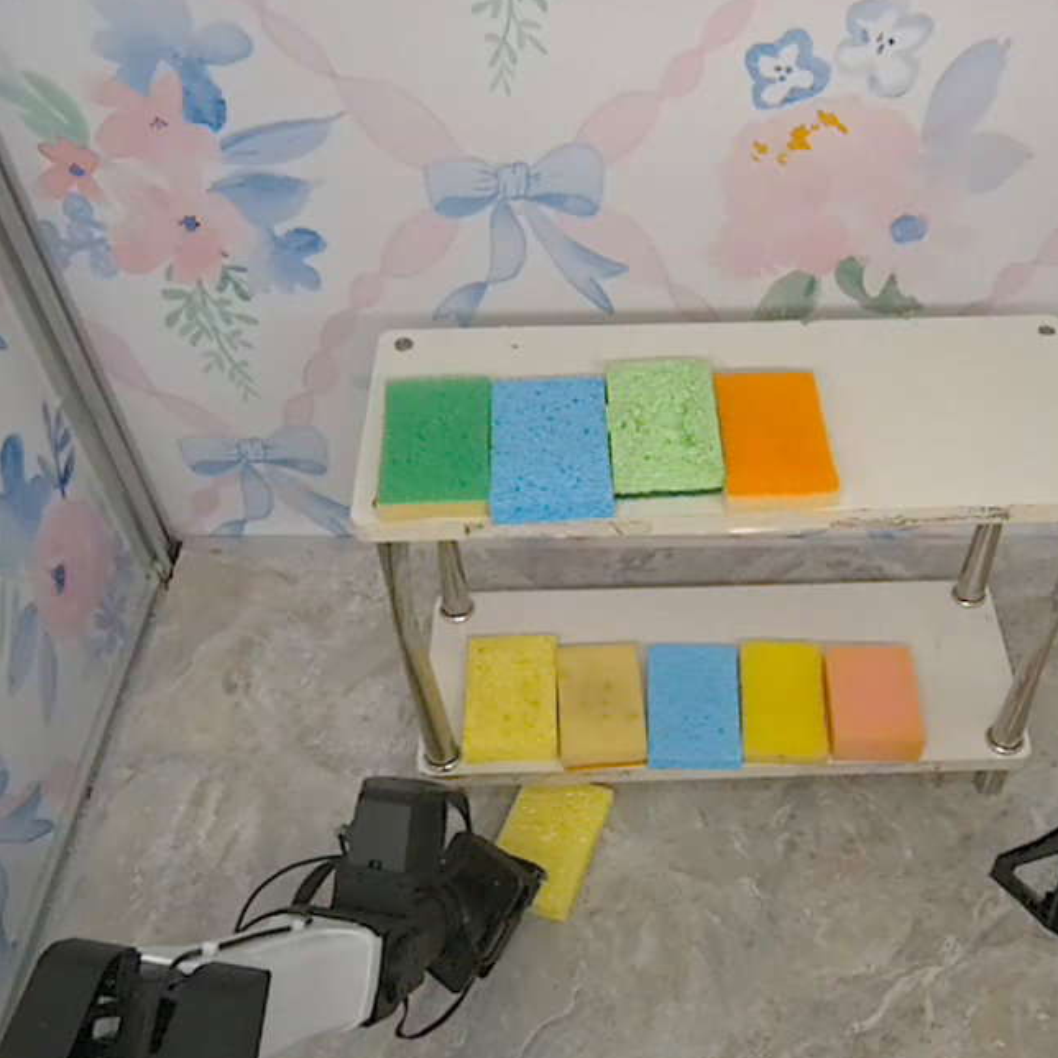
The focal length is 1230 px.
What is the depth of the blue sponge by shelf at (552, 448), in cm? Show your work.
True size ≈ 7.7 cm
Endpoints: (492, 451), (613, 445)
Size in the image = sqrt((613 - 492)^2 + (451 - 445)^2) = 121 px
Distance from the camera = focal length * true size / size in the image = 1230 * 7.7 / 121 = 78.3 cm
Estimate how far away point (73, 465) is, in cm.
111.4
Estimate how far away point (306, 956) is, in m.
0.606
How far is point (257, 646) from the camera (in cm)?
115.5
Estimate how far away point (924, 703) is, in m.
1.031
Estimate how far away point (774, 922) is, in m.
0.975
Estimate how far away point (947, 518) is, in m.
0.780
